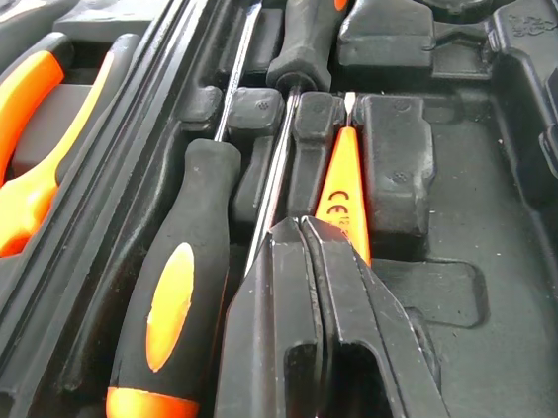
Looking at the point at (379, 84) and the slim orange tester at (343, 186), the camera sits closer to the slim orange tester at (343, 186).
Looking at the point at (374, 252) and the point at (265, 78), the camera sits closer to the point at (374, 252).
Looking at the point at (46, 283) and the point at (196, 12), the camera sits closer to the point at (46, 283).
